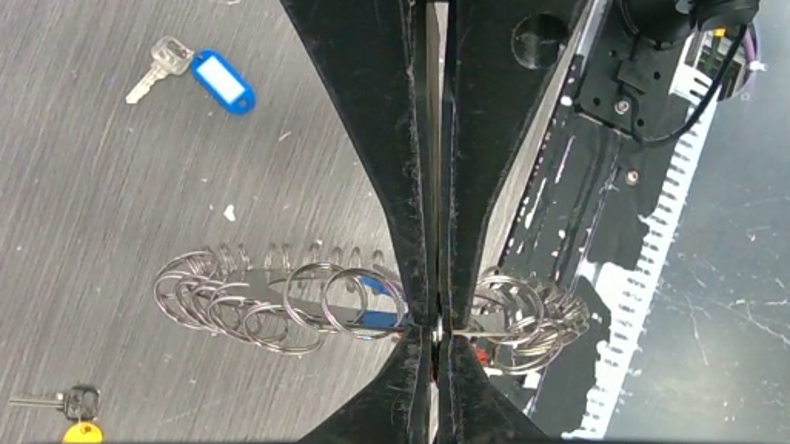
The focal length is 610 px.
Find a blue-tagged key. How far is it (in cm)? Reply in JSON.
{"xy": [214, 73], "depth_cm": 40.3}
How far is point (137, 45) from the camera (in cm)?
39.6
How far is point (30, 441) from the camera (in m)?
0.387
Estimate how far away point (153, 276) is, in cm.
40.2
